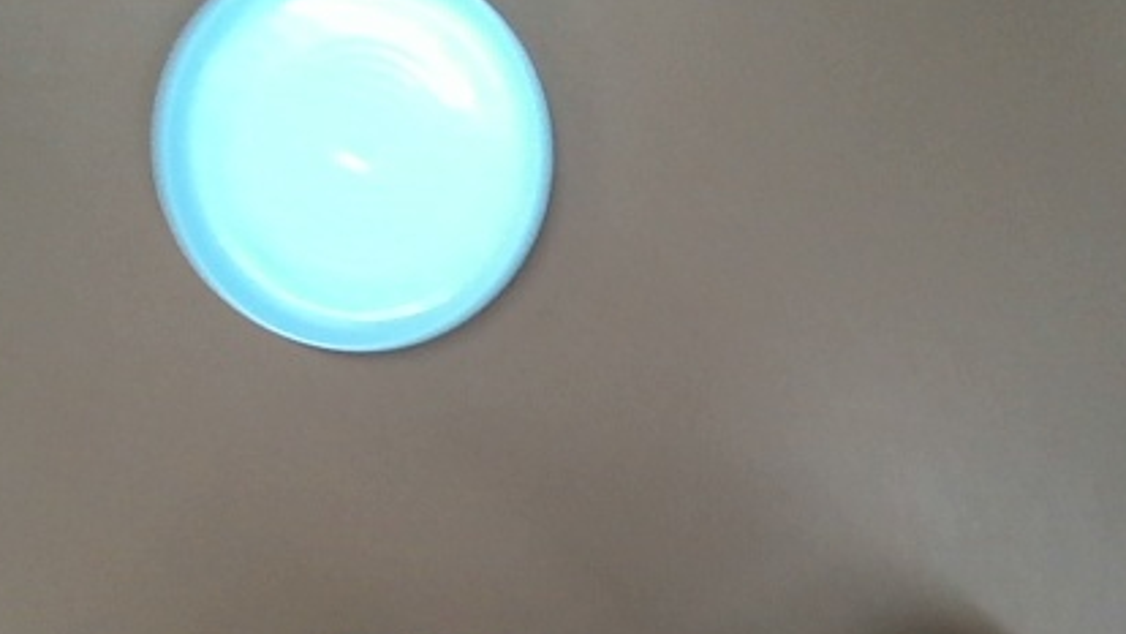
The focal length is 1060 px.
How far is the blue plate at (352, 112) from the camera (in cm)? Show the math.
Physical span: about 19.0 cm
Opposite edges: (153, 148), (550, 148)
Span in the image = 550 - 153 = 397 px
Depth = focal length * physical span / span in the image = 1060 * 19.0 / 397 = 50.7 cm
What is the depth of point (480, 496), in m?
0.555
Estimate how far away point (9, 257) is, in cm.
53.3
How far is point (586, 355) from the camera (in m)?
0.536
